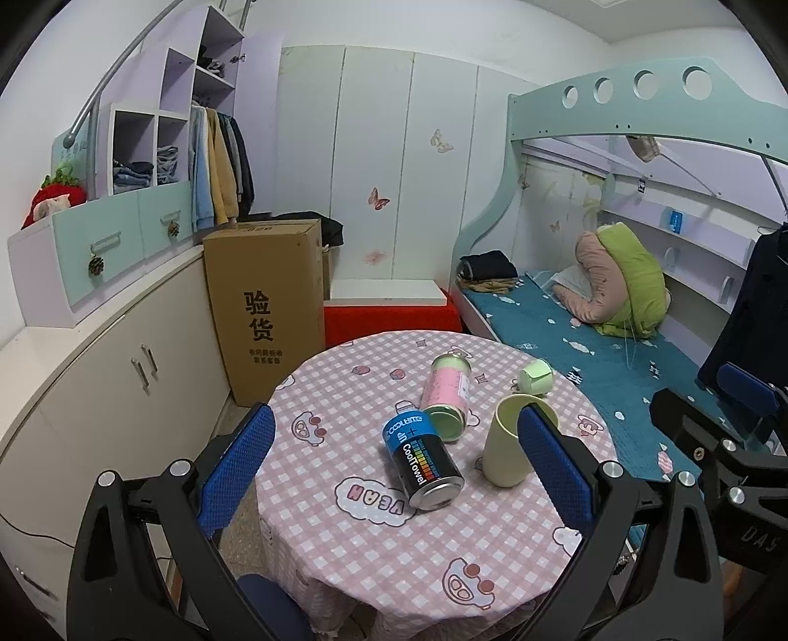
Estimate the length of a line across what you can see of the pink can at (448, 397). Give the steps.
Real size ≈ 6.5 cm
Opposite edges: (422, 394), (467, 400)
Apparent size = √((467 - 422)² + (400 - 394)²) = 45 px
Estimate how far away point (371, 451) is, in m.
0.39
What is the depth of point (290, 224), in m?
1.19
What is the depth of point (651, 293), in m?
1.18
